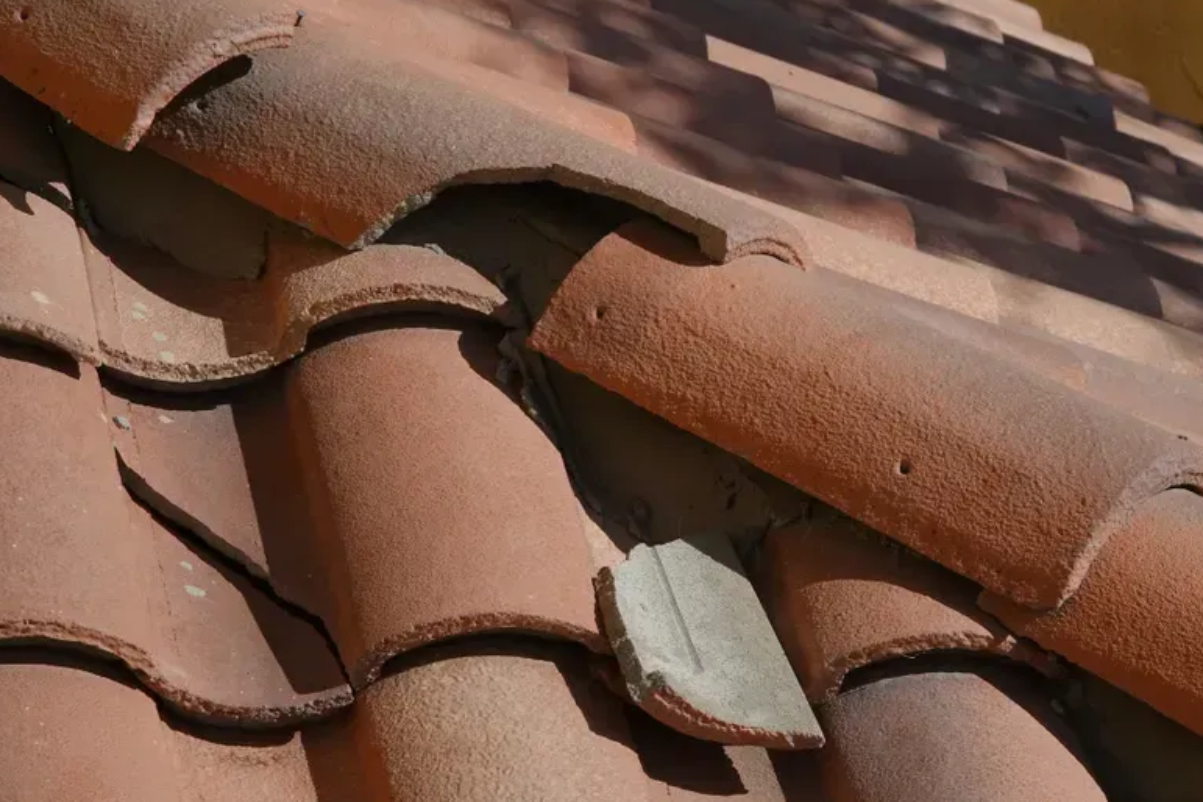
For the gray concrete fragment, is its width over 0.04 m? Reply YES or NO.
YES.
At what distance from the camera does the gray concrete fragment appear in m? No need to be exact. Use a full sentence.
The distance between the camera and the gray concrete fragment comes out to 1.3 m.
